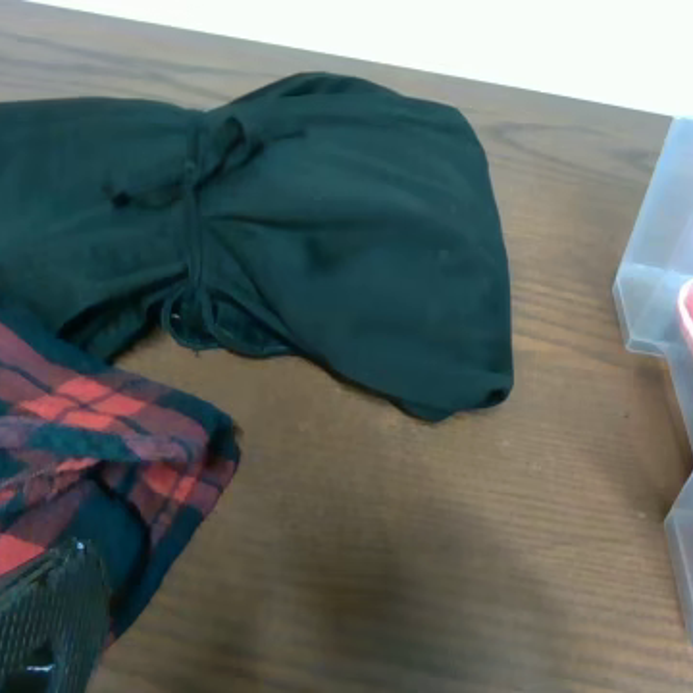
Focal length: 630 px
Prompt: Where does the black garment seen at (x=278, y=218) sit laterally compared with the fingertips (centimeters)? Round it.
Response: 5 cm left, roughly.

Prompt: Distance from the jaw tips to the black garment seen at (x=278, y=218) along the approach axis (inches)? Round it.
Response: Around 8 in forward.

